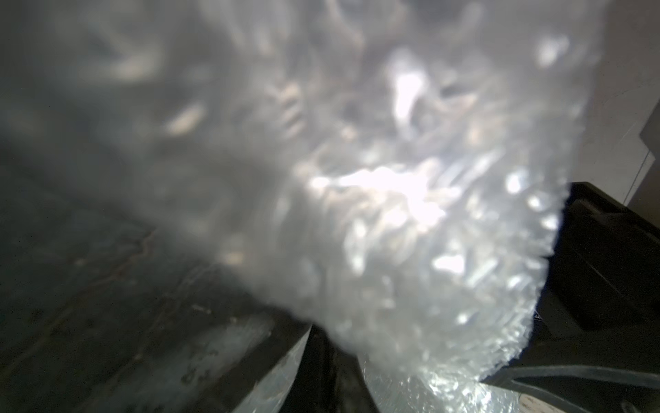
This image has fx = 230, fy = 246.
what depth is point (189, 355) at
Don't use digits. Six centimetres.
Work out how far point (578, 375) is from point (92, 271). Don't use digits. Seventeen centimetres.
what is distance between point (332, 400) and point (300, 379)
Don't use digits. One centimetre.
